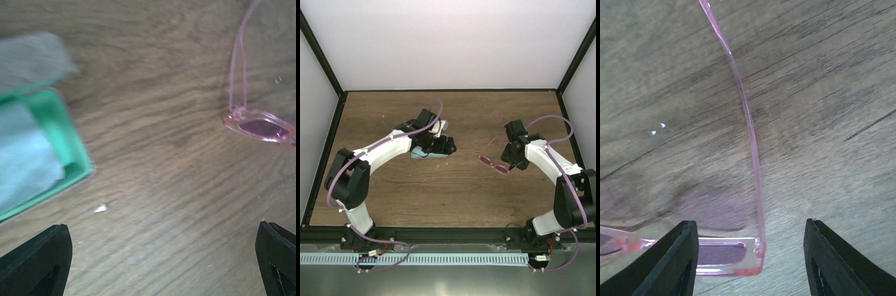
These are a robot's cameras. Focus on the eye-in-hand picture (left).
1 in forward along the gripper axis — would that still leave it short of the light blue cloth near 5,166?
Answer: Yes
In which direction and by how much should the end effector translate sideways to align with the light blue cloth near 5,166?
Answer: It's 96 mm left.
